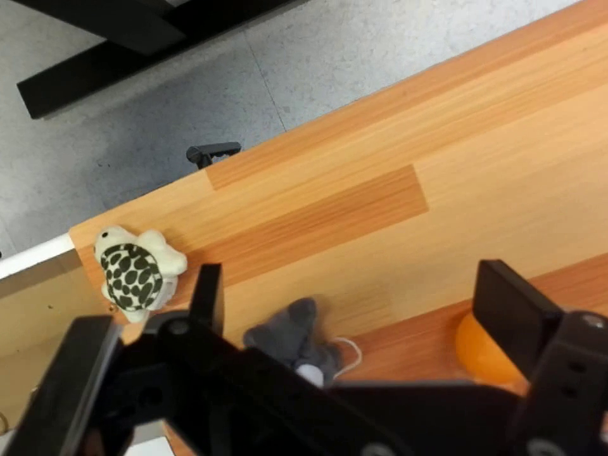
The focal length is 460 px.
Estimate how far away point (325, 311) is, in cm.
30.3
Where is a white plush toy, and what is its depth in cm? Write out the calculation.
Location: (142, 263)
Opposite edges: (101, 232), (169, 300)
Apparent size = sqrt((169 - 101)^2 + (300 - 232)^2) = 96 px
Physical size: about 6.5 cm
Distance = focal length * physical size / apparent size = 460 * 6.5 / 96 = 31.1 cm
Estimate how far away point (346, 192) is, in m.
0.284
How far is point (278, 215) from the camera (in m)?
0.292
